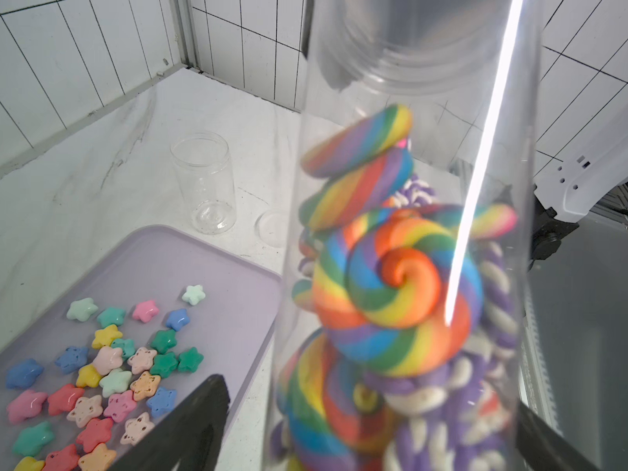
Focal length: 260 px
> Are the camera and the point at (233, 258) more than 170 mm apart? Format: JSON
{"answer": true}
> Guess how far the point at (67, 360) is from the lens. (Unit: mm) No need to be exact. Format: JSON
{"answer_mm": 279}
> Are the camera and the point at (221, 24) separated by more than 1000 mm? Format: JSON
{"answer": false}
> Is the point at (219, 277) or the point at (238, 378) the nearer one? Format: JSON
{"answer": "point at (238, 378)"}
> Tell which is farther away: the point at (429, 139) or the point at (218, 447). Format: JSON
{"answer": "point at (218, 447)"}
